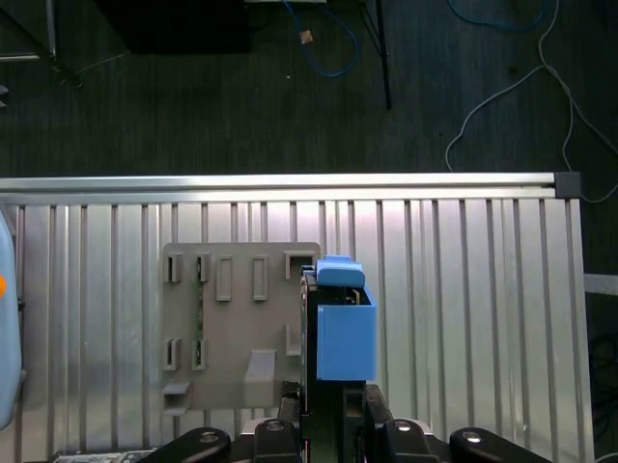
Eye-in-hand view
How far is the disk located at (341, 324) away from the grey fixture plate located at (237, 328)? 0.40m
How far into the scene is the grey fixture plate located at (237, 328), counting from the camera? 0.50m
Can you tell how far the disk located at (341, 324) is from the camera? 0.12m
